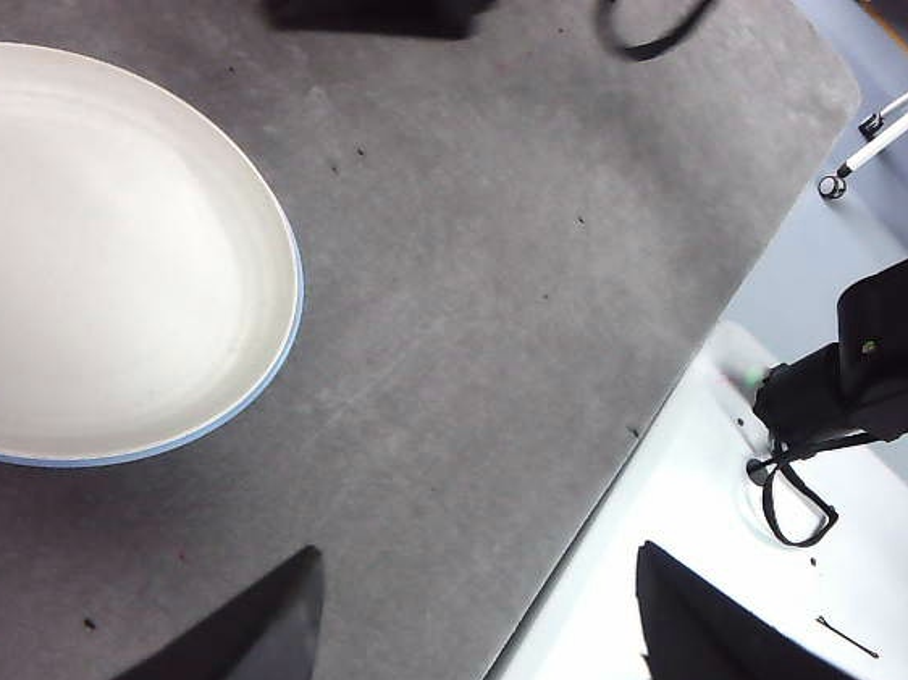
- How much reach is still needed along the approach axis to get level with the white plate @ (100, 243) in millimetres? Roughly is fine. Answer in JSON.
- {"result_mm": 215}
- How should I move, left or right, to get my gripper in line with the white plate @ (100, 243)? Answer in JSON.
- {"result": "left"}
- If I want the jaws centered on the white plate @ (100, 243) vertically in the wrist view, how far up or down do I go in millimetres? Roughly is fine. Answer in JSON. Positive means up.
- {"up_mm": 18}
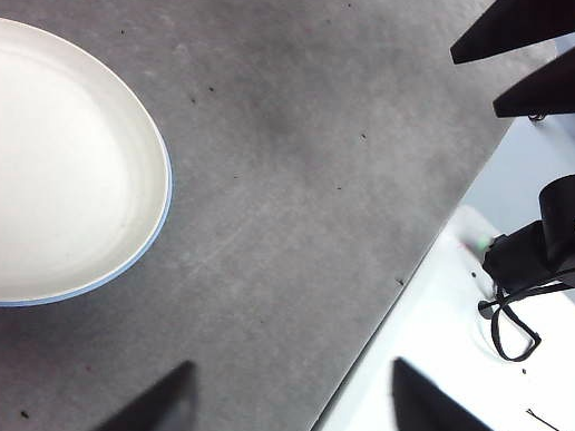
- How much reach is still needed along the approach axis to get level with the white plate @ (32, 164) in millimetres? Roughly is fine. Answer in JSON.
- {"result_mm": 203}
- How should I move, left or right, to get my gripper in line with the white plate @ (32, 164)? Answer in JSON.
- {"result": "left"}
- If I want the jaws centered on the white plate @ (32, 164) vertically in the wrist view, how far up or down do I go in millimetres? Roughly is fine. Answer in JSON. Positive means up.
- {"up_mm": 13}
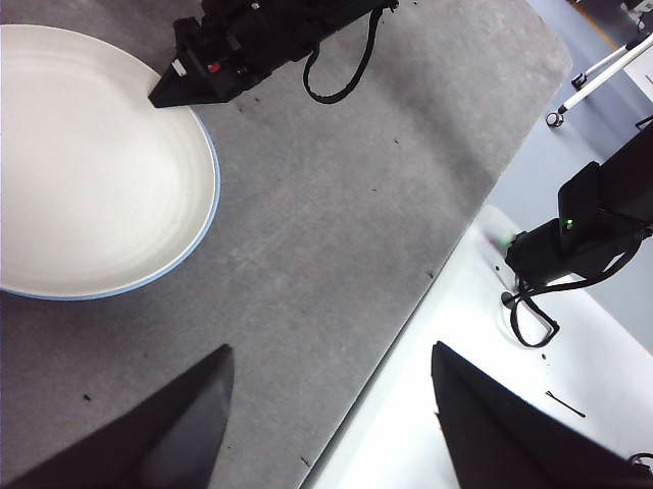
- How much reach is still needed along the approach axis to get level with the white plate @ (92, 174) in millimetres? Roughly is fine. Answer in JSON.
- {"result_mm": 216}
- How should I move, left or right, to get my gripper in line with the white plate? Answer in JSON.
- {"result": "left"}
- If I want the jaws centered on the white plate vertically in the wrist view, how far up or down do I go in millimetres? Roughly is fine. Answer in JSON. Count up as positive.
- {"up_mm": 3}
